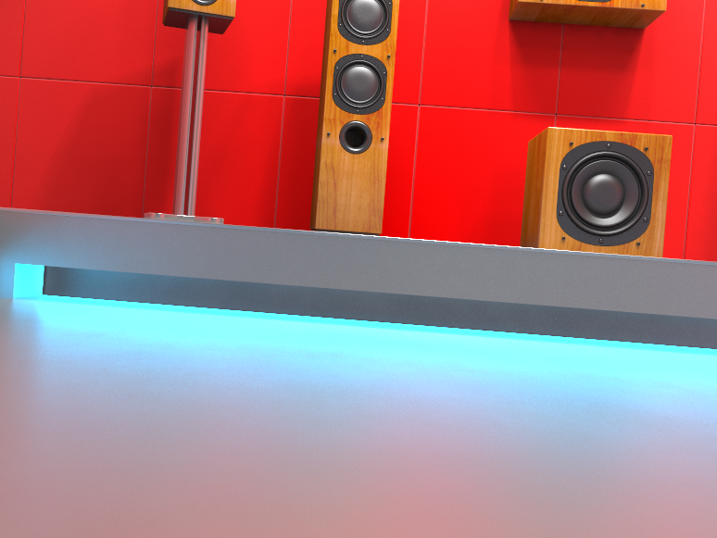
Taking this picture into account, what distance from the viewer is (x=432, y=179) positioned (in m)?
3.01

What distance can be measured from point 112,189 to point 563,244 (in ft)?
5.50

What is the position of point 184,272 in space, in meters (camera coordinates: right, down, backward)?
(-0.48, 0.01, -2.27)

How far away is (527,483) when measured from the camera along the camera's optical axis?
852mm

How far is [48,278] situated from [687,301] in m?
1.84

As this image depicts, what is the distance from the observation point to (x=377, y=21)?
2463 millimetres

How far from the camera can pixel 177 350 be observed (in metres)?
1.58

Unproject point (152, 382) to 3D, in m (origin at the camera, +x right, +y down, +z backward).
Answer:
(-0.31, 0.17, -1.24)

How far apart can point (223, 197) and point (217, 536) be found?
2487mm

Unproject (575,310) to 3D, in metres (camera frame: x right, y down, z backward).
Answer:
(0.64, 0.12, -2.42)

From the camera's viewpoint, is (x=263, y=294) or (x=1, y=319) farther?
(x=263, y=294)

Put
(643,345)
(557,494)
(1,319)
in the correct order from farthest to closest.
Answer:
(643,345)
(1,319)
(557,494)

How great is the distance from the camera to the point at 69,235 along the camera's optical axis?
2.28 meters

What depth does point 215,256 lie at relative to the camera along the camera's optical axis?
2.26 meters

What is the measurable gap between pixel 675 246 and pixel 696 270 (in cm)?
82

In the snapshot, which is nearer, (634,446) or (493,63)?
(634,446)

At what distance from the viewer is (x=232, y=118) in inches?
120

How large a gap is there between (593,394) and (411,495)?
76cm

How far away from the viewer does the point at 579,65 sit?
298 centimetres

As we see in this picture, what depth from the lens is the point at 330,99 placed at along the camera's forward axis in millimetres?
2460

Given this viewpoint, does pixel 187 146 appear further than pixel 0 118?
No

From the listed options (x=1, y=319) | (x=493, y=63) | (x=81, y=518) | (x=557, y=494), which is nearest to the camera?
(x=81, y=518)

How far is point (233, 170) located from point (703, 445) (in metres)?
2.24
